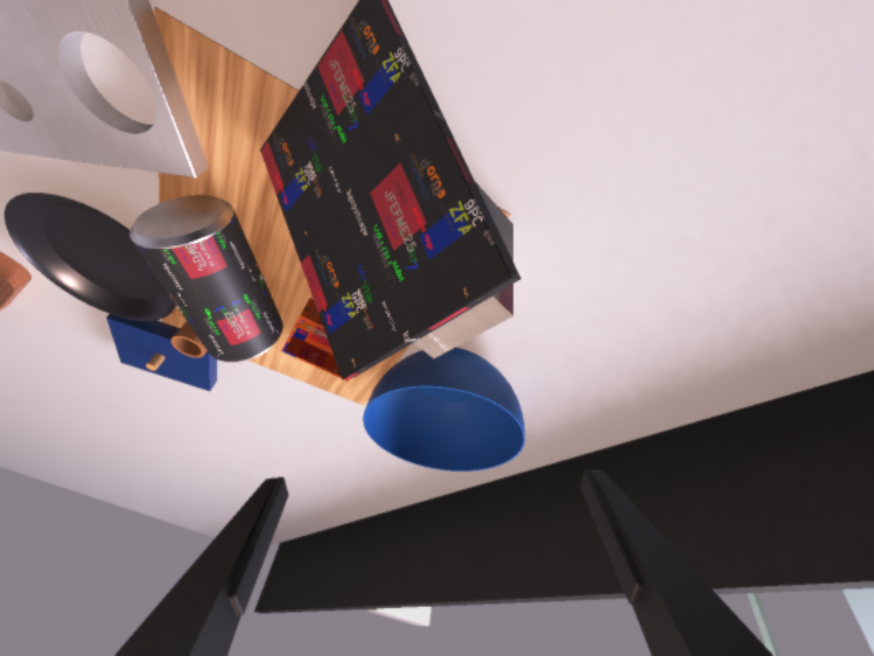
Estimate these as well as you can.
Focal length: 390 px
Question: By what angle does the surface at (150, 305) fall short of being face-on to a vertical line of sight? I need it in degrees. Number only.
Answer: 31

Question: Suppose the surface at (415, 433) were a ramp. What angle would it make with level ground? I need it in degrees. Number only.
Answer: 72

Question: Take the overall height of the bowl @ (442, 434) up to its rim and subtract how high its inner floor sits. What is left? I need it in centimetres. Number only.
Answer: 6.6

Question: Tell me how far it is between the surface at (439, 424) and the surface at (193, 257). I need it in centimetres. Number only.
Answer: 28.3

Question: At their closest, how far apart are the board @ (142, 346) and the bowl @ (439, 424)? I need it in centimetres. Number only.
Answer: 18.5

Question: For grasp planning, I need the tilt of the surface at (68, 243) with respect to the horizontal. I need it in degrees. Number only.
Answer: 0

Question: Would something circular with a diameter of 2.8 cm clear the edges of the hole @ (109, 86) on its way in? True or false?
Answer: True

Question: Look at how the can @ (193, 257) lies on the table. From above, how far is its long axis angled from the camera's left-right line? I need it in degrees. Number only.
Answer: 88

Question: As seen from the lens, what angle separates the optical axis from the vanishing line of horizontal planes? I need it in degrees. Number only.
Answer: 44

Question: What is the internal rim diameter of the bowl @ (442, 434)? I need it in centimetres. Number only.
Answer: 14.4

